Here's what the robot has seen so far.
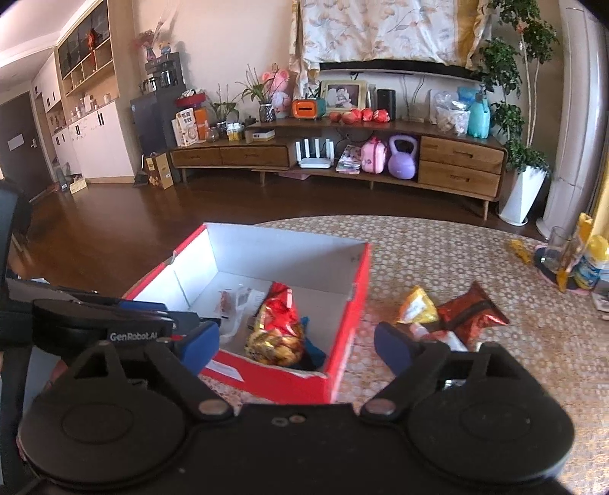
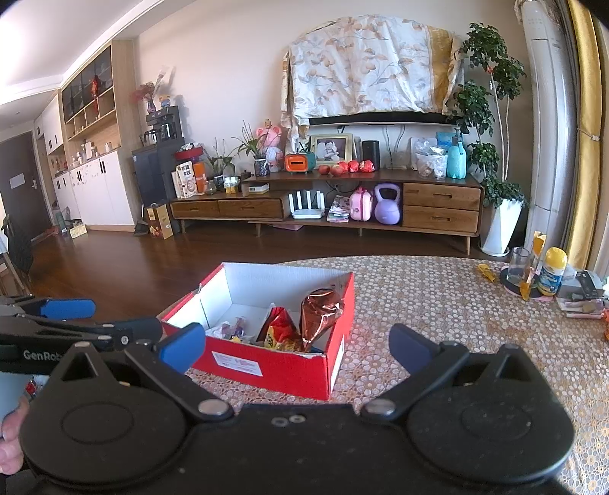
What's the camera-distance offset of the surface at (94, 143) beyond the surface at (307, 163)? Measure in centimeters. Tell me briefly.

About 109 centimeters.

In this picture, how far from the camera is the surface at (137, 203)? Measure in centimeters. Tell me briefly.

Around 277 centimeters.

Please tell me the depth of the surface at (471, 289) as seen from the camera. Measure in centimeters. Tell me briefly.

About 57 centimeters.

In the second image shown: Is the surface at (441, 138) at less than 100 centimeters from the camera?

no

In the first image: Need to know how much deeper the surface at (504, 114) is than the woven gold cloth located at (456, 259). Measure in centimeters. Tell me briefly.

By about 67 centimeters.

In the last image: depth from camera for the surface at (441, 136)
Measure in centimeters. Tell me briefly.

It's 162 centimeters away.

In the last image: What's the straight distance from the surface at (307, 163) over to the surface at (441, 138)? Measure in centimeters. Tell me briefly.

It comes to 97 centimeters.

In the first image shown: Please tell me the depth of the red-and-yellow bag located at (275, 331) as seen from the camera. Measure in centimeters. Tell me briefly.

28 centimeters from the camera.

